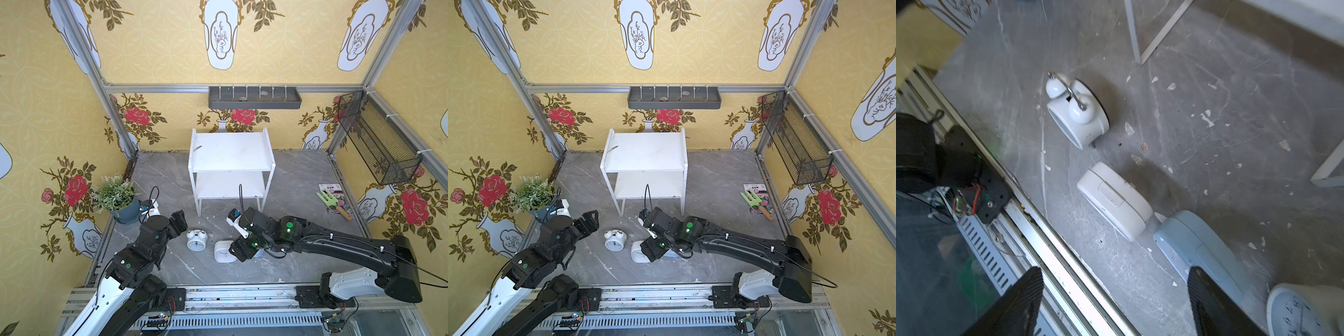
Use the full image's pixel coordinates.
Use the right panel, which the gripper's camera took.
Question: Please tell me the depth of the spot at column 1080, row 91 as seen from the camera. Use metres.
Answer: Roughly 0.238 m from the viewpoint.

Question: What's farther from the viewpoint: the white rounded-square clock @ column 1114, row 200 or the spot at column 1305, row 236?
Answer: The spot at column 1305, row 236 sits farther back.

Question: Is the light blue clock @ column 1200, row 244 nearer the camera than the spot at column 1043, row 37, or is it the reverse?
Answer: The light blue clock @ column 1200, row 244 is nearer the lens.

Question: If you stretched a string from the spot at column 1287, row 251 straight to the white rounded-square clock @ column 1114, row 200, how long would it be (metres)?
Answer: Somewhere around 0.224 m.

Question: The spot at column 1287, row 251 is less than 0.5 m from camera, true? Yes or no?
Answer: yes

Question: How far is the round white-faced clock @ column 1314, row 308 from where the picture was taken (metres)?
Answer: Close to 0.188 m.

